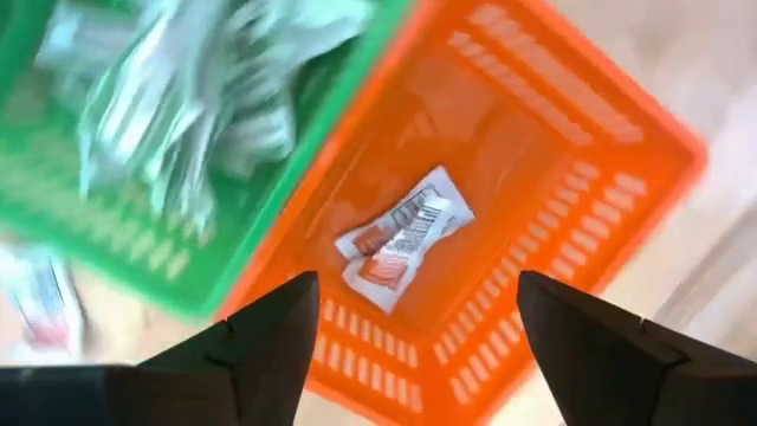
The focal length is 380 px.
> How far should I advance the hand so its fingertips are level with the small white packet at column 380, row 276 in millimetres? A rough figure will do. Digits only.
68
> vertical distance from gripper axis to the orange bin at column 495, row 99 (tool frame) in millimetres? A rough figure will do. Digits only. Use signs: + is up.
46
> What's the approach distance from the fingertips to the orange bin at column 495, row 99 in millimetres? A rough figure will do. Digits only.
80
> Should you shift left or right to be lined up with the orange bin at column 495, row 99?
right
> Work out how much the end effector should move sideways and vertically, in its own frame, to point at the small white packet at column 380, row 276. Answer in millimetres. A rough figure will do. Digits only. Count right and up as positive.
[-11, -35]
